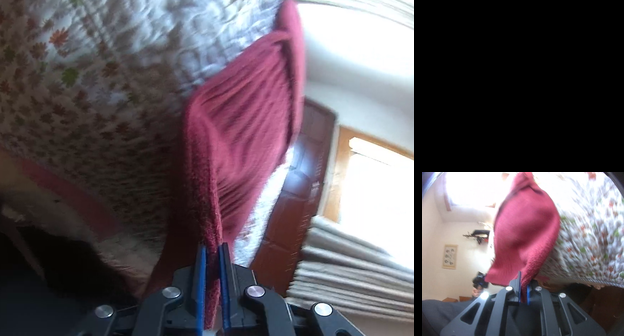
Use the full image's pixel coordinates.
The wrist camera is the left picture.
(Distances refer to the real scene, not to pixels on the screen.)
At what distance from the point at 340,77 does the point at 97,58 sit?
2471 mm

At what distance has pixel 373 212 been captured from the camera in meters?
1.372

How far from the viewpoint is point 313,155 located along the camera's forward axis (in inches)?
60.28

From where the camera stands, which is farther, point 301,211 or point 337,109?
point 337,109

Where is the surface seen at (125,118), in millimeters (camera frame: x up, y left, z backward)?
(46, 73, -183)

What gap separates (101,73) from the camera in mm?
146

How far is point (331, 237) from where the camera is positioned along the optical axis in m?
1.137

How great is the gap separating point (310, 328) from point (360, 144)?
82.28 inches

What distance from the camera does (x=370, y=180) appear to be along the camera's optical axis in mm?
1531

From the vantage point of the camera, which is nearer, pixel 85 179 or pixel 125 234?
pixel 85 179

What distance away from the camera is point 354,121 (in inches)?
67.95

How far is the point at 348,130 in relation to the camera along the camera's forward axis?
5.517 ft

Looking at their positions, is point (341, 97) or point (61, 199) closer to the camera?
point (61, 199)

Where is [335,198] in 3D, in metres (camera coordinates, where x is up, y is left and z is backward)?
(-0.205, -0.951, -1.414)

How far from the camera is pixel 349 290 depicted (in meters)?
0.959

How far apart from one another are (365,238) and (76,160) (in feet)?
4.951

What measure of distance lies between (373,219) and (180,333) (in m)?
1.890
